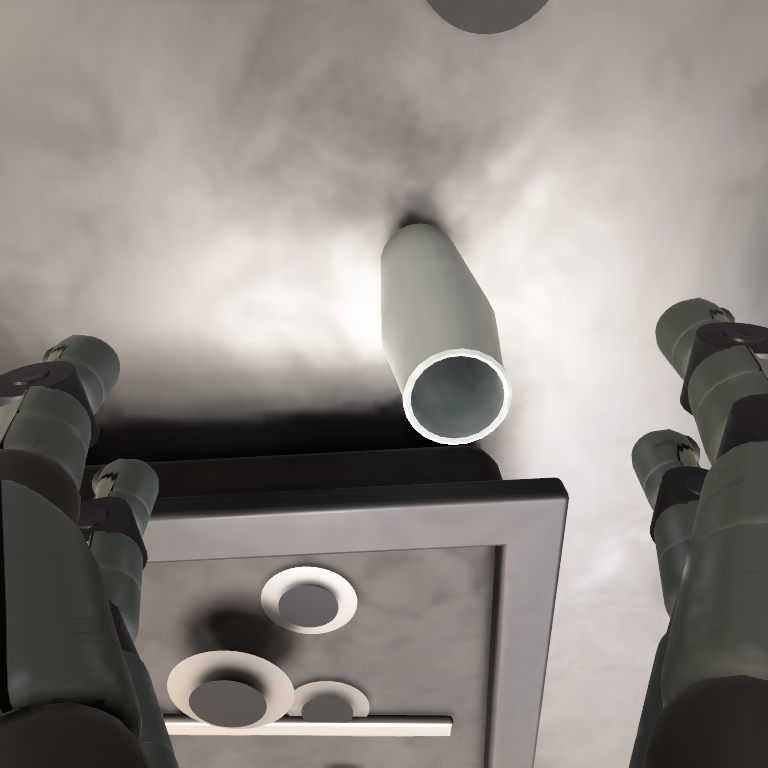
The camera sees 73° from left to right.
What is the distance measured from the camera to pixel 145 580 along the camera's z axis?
243 millimetres

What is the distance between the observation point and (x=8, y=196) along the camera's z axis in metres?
0.23

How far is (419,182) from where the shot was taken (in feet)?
0.74

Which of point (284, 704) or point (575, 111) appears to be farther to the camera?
point (284, 704)

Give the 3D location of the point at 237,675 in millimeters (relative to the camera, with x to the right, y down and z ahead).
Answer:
(-68, 136, 241)

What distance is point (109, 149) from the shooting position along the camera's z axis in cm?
21.8

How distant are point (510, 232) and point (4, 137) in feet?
0.72

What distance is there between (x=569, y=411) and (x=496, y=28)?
0.589 feet

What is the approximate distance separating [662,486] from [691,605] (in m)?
0.07

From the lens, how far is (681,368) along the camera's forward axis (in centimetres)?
11.1

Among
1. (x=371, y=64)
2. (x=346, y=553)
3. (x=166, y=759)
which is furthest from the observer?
(x=346, y=553)

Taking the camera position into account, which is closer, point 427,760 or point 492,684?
point 492,684

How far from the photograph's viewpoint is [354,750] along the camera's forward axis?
12.12 inches

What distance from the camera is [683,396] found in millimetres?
109

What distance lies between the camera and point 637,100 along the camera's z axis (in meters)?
0.21

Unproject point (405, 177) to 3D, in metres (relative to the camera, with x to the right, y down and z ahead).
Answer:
(0.009, -0.089, 0.224)

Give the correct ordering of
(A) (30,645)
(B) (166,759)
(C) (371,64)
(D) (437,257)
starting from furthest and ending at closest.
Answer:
1. (C) (371,64)
2. (D) (437,257)
3. (B) (166,759)
4. (A) (30,645)

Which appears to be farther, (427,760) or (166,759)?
(427,760)

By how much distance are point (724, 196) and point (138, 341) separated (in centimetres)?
28.1

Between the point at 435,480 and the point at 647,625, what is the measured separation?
0.742ft

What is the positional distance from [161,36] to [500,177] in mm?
146

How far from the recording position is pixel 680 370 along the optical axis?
112 mm

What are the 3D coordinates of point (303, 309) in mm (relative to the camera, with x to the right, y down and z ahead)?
(-39, -36, 250)
